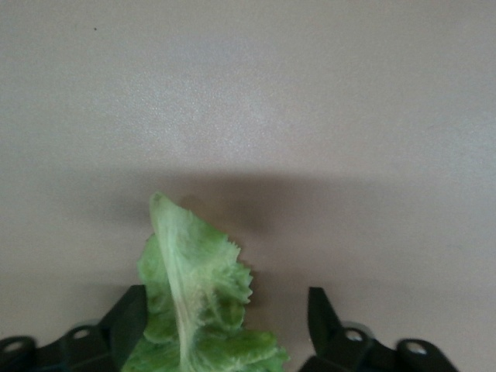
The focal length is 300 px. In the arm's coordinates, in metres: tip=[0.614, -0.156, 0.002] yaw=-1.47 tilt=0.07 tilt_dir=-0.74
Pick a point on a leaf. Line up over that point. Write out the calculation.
Leaf: pixel (197, 309)
Spot straight below the gripper: (230, 296)
Error right in the picture: about -0.016 m
Error up in the picture: about 0.001 m
Picture right, in the arm's axes = (cos(yaw), sin(yaw)) = (cos(-1.47), sin(-1.47)) = (0.101, -0.995)
Picture up, in the arm's axes = (-sin(yaw), cos(yaw)) = (0.995, 0.101)
Move = error right * picture right + error up * picture up = -0.016 * (0.101, -0.995) + 0.001 * (0.995, 0.101) = (-0.001, 0.016) m
New position = tip + move = (0.614, -0.156) + (-0.001, 0.016) = (0.613, -0.140) m
Length of the move = sqrt((-0.001)^2 + 0.016^2) = 0.016 m
Lined up to begin with (within 0.02 m)? 0.016 < 0.02, so yes
